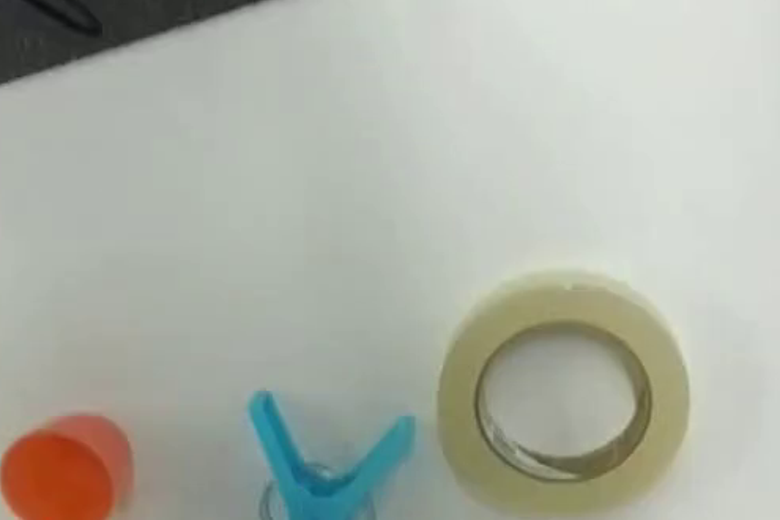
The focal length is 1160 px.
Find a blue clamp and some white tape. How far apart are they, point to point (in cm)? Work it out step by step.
Blue clamp: at (322, 500), depth ≈ 56.7 cm
White tape: at (462, 405), depth ≈ 54.2 cm
Difference across the image ≈ 8.2 cm
Depth difference = 56.7 − 54.2 = 2.5 cm
Total distance = √(difference across the image² + depth difference²) = √(8.2² + 2.5²) = 8.6 cm
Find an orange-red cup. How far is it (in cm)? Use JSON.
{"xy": [63, 478], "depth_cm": 55.5}
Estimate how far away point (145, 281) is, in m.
0.549
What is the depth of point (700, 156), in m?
0.502
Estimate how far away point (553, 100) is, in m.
0.498
